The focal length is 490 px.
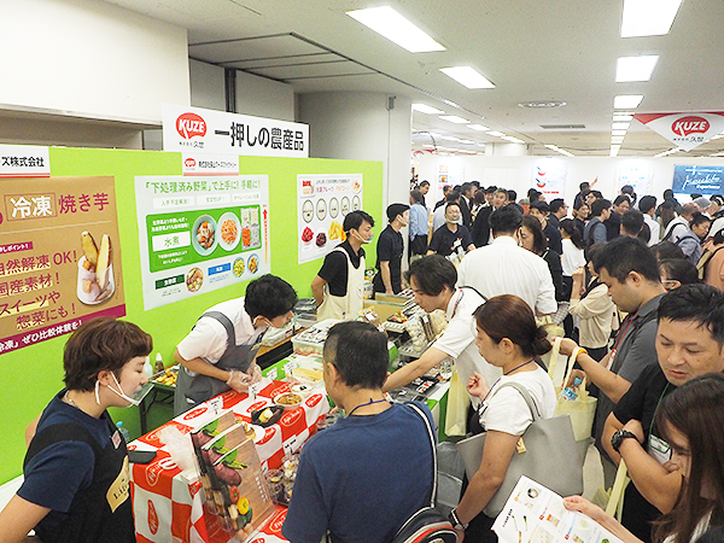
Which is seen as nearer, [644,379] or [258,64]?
[644,379]

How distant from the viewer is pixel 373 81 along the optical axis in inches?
273

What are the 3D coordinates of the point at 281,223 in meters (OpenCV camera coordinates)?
(-0.86, -0.51, 5.20)

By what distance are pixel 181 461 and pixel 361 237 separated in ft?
9.10

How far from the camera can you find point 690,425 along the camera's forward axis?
4.13 ft

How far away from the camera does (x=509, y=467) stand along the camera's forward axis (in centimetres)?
190

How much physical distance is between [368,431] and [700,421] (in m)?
0.91

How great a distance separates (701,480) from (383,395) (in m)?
0.94

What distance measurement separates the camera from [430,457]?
1707 mm

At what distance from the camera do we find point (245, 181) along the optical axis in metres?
4.57

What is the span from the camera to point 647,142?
16172 mm

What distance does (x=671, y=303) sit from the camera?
182cm

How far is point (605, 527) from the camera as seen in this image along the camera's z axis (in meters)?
1.57

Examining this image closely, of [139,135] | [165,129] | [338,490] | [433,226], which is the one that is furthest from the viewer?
[433,226]

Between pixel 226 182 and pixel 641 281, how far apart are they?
3330 mm

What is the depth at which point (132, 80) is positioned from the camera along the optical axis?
12.8 feet

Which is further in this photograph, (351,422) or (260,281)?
(260,281)

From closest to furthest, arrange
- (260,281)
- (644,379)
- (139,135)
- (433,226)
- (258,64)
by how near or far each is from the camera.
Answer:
(644,379), (260,281), (139,135), (258,64), (433,226)

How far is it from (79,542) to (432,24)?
163 inches

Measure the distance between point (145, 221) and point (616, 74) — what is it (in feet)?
17.9

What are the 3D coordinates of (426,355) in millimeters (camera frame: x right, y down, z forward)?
(351, 456, 2643)

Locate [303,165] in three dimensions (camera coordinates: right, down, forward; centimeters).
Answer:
(-65, -118, 544)

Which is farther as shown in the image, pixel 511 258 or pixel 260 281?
pixel 511 258
